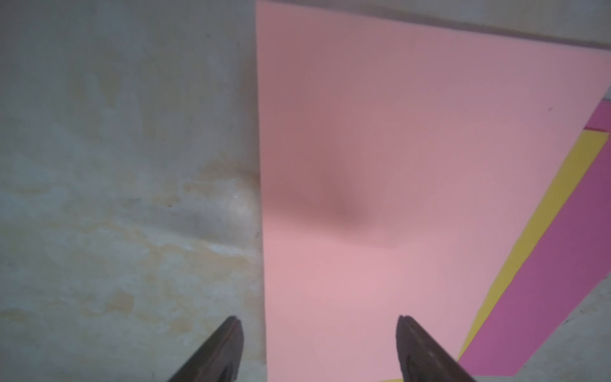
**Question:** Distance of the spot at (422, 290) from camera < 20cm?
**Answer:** yes

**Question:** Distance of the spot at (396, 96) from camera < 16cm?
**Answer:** yes

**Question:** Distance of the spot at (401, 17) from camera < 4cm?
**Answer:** no

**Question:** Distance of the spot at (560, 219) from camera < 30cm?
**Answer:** yes

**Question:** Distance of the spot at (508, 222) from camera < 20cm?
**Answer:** yes

